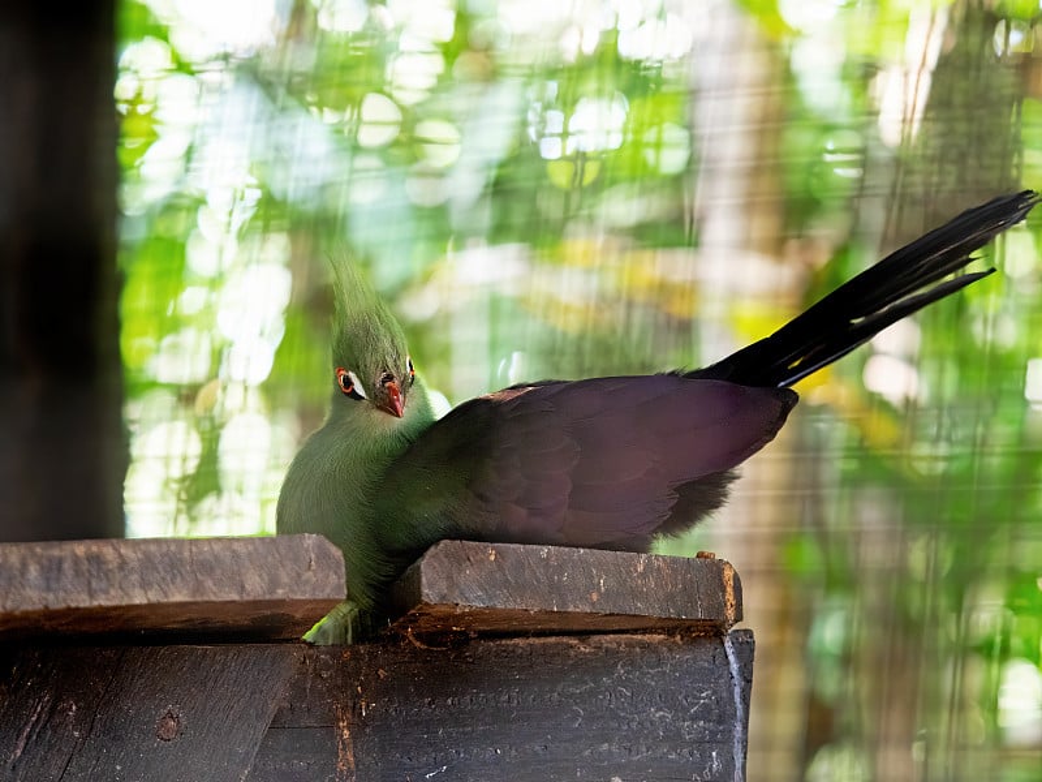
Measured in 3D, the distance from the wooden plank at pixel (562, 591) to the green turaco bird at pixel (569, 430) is 4.6 inches.
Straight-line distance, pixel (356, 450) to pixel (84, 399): 11.6 inches.
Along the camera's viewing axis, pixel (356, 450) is 36.1 inches out.
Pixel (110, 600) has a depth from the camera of 25.6 inches.
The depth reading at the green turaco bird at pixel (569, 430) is 32.4 inches.
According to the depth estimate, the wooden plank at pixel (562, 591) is 28.5 inches from the camera.
